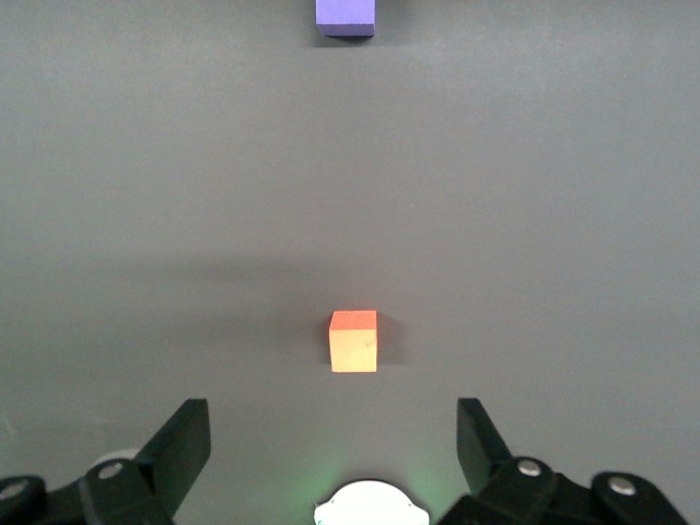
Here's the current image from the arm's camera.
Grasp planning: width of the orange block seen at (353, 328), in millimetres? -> Probably around 61 mm.
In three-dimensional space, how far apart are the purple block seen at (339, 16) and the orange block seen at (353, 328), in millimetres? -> approx 361 mm
